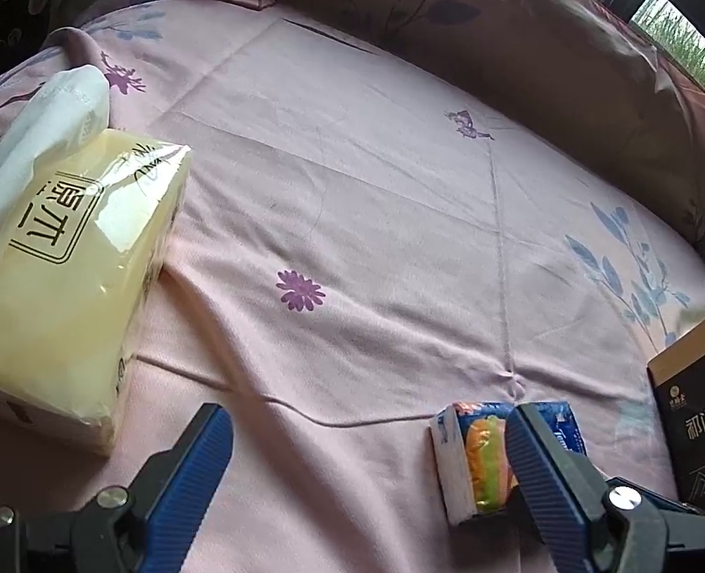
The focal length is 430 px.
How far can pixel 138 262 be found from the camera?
12.5cm

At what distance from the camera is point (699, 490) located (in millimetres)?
197

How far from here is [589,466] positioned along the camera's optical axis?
0.263 ft

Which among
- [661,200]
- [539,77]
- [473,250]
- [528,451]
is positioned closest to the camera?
[528,451]

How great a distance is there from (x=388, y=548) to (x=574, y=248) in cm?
29.5

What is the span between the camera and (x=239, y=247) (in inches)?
8.03

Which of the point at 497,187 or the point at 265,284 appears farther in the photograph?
the point at 497,187

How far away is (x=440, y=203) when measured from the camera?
290mm

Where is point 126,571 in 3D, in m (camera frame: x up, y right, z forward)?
(-0.048, -0.039, 0.054)

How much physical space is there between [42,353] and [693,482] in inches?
14.00

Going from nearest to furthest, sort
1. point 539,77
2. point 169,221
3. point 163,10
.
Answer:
point 169,221 < point 163,10 < point 539,77

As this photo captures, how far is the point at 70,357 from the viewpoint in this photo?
96mm

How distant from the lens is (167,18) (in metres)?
0.301

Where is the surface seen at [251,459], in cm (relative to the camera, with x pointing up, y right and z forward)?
(-6.3, -3.8, 14.7)

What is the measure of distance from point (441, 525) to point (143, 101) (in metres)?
0.279

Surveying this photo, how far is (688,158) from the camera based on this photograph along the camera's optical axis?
1.593 feet

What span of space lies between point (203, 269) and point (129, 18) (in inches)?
10.87

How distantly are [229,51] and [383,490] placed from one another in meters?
0.326

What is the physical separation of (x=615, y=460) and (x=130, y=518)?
0.844 feet

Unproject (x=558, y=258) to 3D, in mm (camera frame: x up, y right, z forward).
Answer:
(23, 161, 312)

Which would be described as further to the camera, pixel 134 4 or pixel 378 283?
pixel 134 4

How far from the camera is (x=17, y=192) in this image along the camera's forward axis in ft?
0.301

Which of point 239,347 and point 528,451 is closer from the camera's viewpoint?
point 528,451
